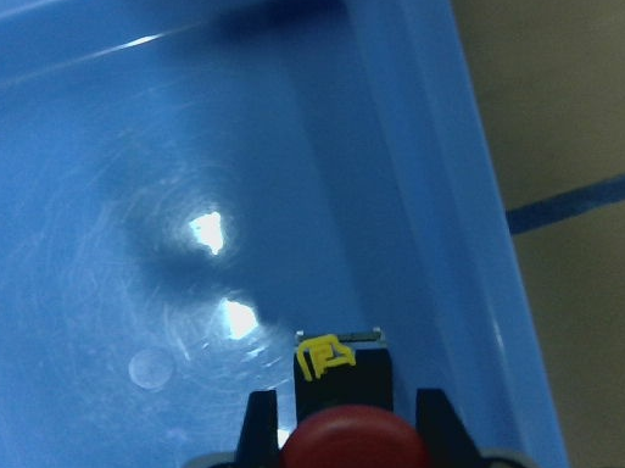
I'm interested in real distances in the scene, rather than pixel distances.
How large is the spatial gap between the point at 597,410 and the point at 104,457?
7.77 inches

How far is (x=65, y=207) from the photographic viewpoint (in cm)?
19.9

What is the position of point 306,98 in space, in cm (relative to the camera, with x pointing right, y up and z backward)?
(-0.2, 4.9, -20.1)

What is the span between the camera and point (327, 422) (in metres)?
0.14

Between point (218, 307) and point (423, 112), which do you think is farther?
point (218, 307)

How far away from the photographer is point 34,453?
0.694 feet

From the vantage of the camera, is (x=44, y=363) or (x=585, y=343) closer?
(x=44, y=363)

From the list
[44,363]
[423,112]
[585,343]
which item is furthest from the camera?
[585,343]

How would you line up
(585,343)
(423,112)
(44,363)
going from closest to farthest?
(423,112), (44,363), (585,343)

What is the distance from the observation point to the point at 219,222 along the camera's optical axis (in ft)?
0.68

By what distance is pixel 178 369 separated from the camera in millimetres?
212

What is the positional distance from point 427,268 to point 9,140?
0.513ft

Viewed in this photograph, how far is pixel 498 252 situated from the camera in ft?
0.62

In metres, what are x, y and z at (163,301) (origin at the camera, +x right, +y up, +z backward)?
(-0.055, -0.025, -0.208)

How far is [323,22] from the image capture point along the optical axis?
19.7 centimetres

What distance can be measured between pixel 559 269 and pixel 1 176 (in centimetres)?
21.0

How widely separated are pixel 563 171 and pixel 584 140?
14 millimetres

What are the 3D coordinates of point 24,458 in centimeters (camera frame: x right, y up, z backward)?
(-10.8, -8.4, -21.1)

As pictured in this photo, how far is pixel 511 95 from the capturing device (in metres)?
0.21

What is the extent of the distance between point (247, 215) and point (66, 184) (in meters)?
0.07

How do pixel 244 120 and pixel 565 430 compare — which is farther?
pixel 565 430

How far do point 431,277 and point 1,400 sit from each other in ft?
0.54

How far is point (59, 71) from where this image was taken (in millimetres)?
191
